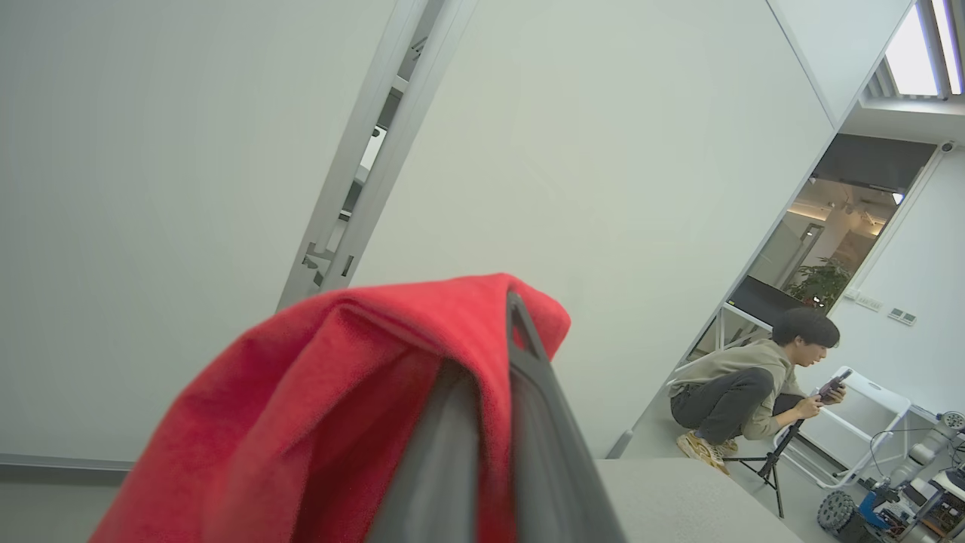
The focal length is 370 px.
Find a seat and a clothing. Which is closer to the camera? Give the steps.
Seat: pixel (849, 431), depth ≈ 223.4 cm
Clothing: pixel (712, 406), depth ≈ 173.3 cm
Compare the depths: 173.3 < 223.4
Closer to the camera: clothing
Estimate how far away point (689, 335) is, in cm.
106.6
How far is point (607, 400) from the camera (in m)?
1.04
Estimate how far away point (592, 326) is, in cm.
87.1
